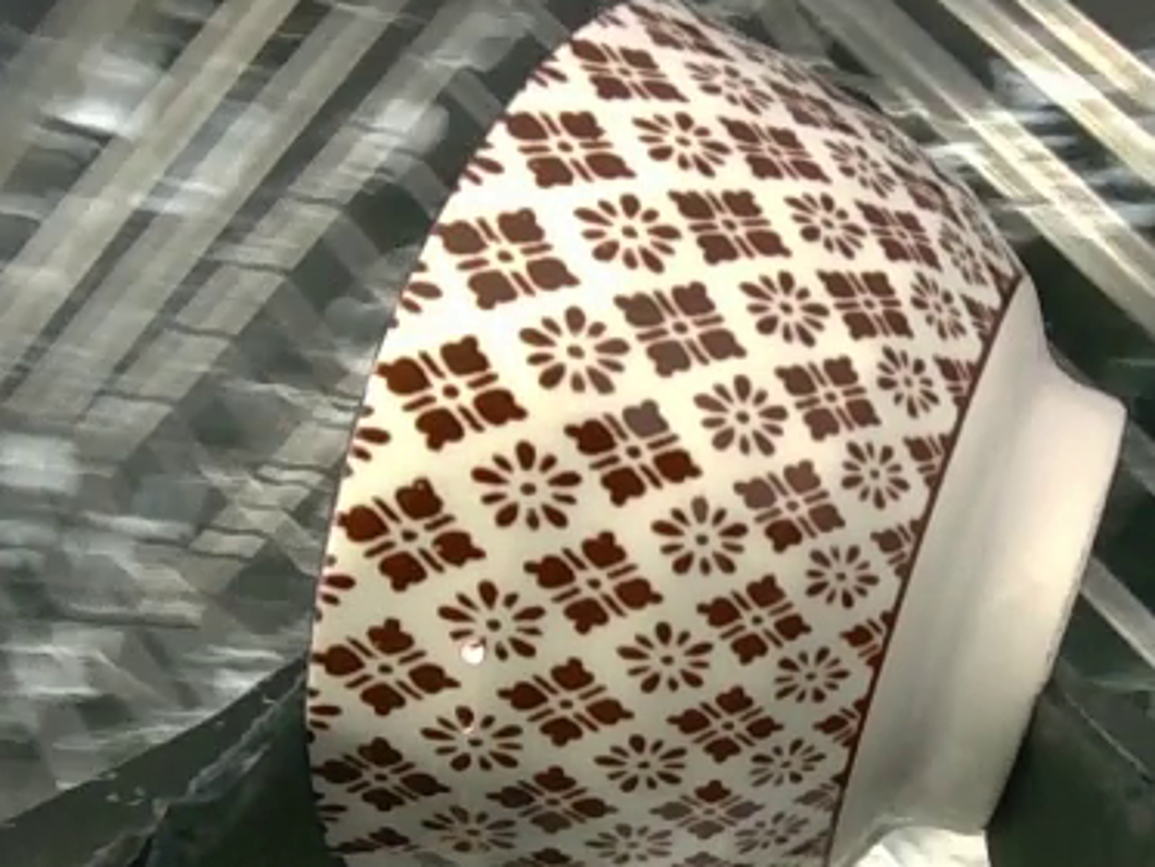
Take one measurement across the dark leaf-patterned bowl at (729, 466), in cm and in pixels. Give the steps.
True span ≈ 7.0 cm
Edge pixels: (367, 396), (1057, 636)
Span in pixels = √((1057 − 367)² + (636 − 396)²) = 731 px
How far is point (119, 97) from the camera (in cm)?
44.8
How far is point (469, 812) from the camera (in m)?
0.113
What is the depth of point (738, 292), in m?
0.107
